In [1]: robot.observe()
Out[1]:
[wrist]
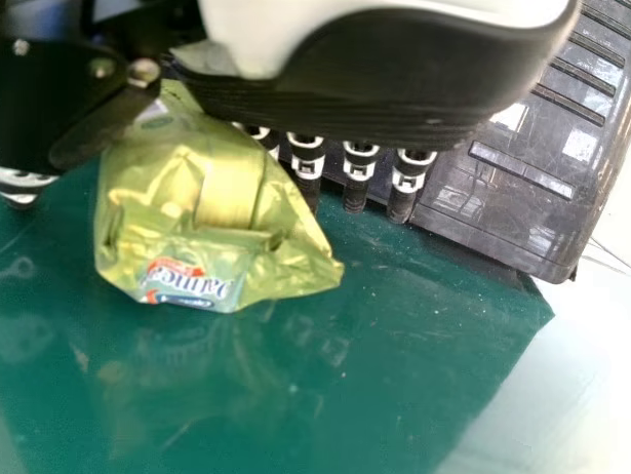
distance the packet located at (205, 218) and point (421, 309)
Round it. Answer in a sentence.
I'd say 4 inches.

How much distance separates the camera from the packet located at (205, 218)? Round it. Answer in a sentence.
The camera is 3 inches from the packet located at (205, 218).

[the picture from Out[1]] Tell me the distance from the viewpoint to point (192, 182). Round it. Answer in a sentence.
That's 3 inches.

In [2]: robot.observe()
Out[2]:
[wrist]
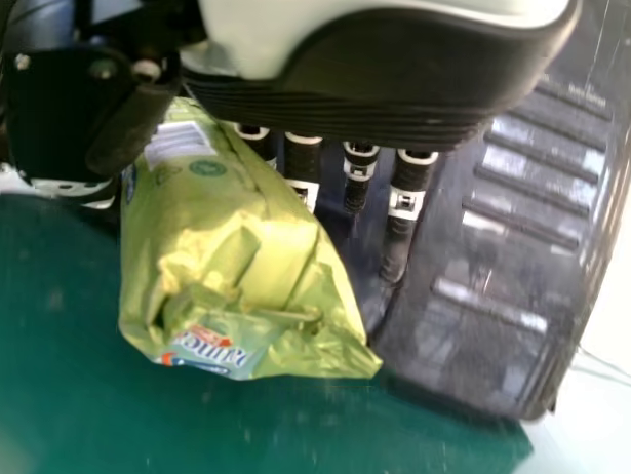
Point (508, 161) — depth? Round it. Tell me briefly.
Roughly 6 inches.

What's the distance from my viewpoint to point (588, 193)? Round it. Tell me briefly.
6 inches.

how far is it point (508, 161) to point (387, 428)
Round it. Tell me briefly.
Roughly 5 inches in a straight line.

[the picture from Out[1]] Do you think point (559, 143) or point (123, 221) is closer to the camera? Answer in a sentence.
Point (123, 221) is closer to the camera.

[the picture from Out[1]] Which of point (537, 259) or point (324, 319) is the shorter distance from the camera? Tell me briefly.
Closer: point (324, 319)

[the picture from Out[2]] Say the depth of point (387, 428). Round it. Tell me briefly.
Looks like 6 inches.

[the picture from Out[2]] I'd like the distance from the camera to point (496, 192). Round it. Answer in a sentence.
That's 7 inches.

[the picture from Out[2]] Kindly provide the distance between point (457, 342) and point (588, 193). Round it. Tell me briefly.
Somewhere around 4 inches.

